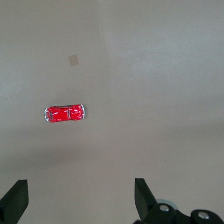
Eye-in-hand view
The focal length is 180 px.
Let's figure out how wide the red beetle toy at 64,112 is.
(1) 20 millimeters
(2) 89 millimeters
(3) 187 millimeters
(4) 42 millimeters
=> (4) 42 millimeters
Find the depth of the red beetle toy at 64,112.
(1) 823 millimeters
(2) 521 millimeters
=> (2) 521 millimeters
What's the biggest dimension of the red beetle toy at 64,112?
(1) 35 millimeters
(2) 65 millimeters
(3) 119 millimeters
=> (3) 119 millimeters
